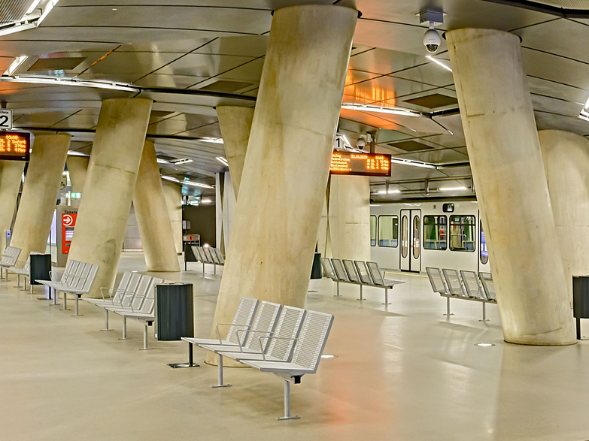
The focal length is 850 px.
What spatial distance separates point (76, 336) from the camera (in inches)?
506

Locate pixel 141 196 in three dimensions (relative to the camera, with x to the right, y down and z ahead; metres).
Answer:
(-4.93, -0.80, 29.60)

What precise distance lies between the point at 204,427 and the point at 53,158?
844 inches

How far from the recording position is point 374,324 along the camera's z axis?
14.8m

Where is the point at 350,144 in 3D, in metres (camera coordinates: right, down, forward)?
(1.52, -2.00, 22.52)

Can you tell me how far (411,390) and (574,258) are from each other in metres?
9.81

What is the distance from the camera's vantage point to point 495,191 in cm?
1178

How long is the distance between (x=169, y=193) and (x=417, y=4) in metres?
38.3

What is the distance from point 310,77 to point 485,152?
3.00m

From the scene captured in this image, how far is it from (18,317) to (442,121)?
910 centimetres

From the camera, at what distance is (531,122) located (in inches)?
468

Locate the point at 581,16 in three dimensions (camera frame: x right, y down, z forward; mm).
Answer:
(3409, -2447, 9765)

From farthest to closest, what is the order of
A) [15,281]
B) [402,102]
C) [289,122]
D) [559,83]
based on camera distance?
[15,281]
[402,102]
[559,83]
[289,122]

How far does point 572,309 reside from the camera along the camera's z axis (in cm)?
1263

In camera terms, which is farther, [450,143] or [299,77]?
[450,143]

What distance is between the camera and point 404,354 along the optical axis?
1106 centimetres

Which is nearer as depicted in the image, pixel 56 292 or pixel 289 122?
pixel 289 122

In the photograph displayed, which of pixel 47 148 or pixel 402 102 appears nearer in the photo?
pixel 402 102

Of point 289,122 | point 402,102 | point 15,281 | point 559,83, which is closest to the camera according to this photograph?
point 289,122

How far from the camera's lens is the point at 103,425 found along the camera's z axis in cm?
706

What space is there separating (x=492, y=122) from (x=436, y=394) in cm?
474

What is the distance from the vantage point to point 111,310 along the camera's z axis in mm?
13013

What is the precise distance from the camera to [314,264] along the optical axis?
23.1m
